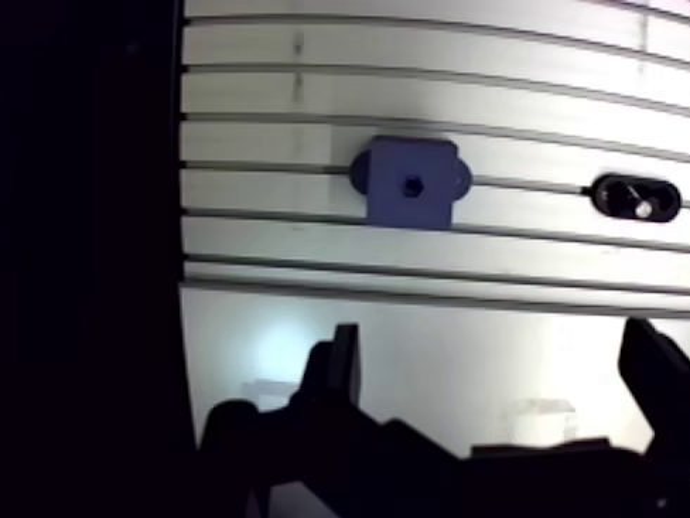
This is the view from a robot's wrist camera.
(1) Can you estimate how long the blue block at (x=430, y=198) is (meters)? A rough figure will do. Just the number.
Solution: 0.12
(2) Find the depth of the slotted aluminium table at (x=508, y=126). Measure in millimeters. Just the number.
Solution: 512
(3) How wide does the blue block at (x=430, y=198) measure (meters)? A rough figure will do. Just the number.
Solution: 0.08
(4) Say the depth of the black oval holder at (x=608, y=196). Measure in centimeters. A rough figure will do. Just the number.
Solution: 52
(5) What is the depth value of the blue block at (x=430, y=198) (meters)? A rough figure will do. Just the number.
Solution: 0.46
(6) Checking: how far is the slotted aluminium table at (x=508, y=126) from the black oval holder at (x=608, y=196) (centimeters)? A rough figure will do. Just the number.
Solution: 13
